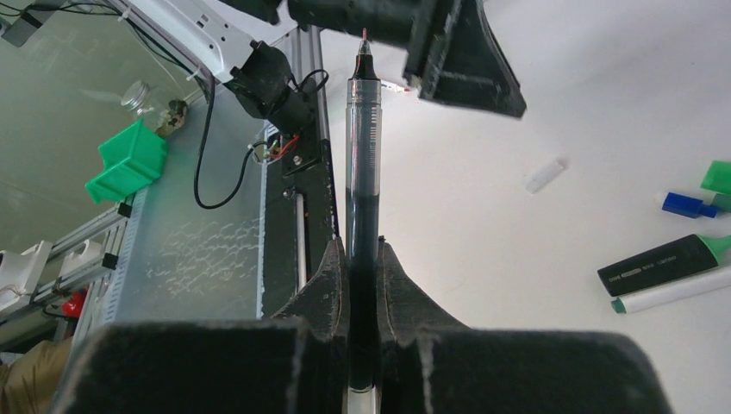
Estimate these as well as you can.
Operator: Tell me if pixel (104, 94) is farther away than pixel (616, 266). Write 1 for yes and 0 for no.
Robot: 1
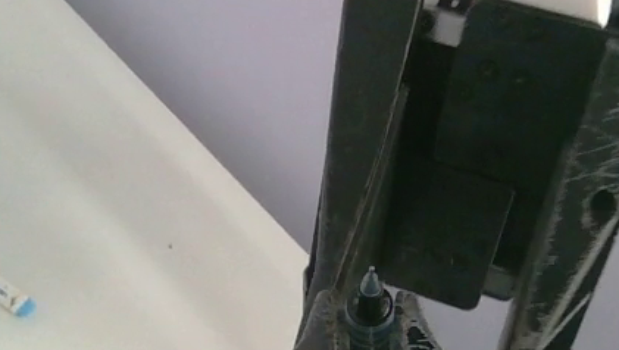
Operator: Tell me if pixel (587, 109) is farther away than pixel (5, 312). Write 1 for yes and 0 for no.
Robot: 0
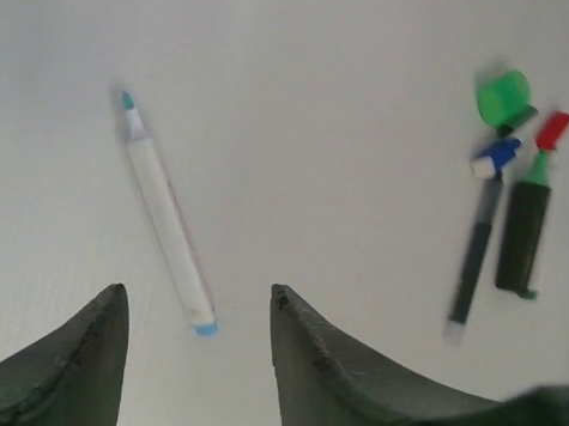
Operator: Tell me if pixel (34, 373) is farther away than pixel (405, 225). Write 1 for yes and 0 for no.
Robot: 0
